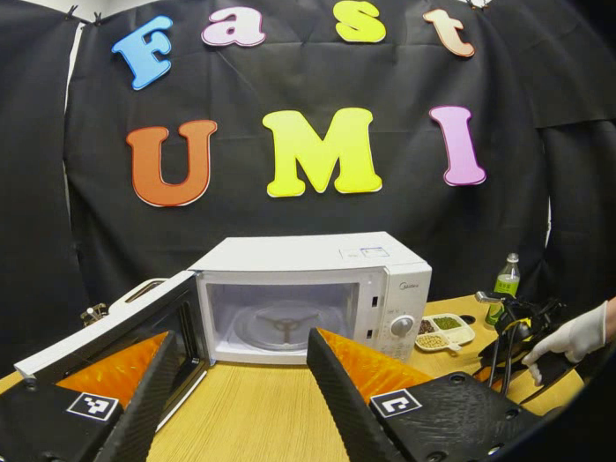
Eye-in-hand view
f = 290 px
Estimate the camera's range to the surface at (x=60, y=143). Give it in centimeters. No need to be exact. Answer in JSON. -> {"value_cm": 62}
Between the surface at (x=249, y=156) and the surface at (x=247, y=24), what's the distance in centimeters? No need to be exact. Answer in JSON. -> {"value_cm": 55}
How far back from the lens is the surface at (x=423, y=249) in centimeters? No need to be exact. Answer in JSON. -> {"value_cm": 82}
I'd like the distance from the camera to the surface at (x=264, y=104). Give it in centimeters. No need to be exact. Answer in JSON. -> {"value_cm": 76}
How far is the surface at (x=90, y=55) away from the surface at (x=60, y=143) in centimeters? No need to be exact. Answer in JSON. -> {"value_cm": 43}
